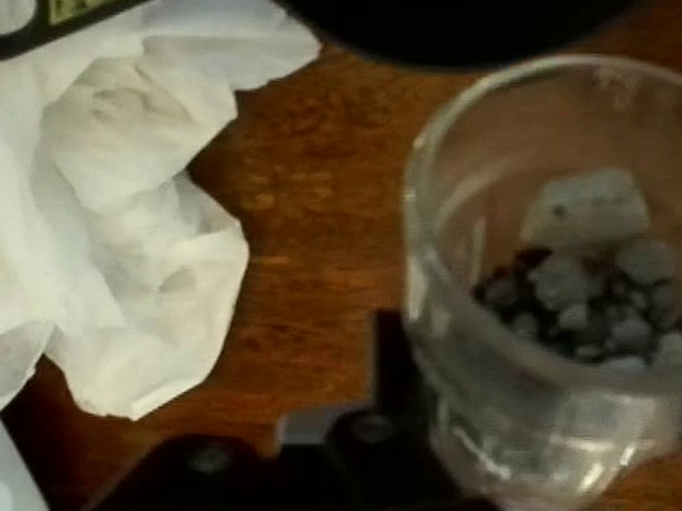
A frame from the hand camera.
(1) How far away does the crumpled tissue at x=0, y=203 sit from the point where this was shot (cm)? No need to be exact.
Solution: approx. 23 centimeters
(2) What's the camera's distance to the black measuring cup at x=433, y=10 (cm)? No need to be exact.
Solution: approx. 20 centimeters
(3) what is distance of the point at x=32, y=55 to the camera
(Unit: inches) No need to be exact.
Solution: approx. 9 inches
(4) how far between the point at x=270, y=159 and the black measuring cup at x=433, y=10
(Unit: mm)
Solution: approx. 66 millimeters
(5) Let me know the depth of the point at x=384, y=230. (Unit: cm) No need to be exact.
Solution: approx. 25 centimeters
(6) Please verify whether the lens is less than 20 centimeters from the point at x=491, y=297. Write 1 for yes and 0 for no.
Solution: 1
